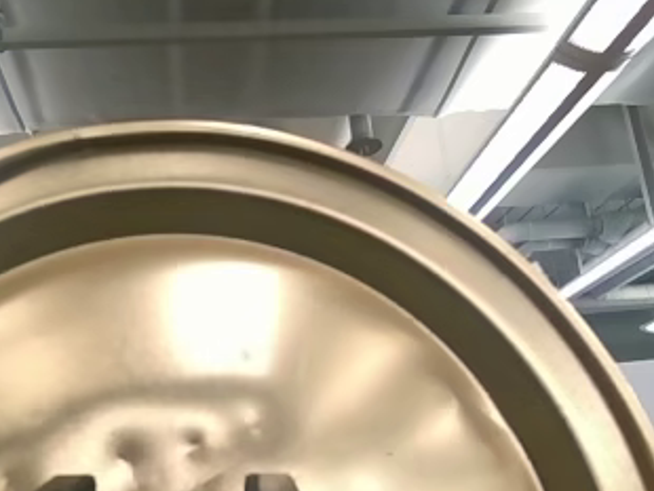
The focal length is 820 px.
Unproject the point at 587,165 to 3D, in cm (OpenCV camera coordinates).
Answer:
(100.3, -30.5, 329.6)

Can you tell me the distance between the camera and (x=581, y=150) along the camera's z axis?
3255 millimetres

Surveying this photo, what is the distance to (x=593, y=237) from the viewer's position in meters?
3.906

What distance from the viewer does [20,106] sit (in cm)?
189.9

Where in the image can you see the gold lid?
[201, 329]

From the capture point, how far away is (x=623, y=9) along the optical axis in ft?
2.977

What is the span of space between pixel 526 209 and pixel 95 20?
2.426 meters

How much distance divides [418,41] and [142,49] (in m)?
0.604

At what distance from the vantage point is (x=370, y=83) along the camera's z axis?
77.77 inches

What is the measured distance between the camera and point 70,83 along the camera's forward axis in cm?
184.2

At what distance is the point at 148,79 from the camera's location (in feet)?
6.095

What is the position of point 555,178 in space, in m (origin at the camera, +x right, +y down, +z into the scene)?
(0.922, -0.268, 3.440)

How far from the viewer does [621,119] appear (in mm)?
3230

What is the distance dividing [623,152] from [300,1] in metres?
1.992

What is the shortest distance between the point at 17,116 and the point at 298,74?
2.217 ft
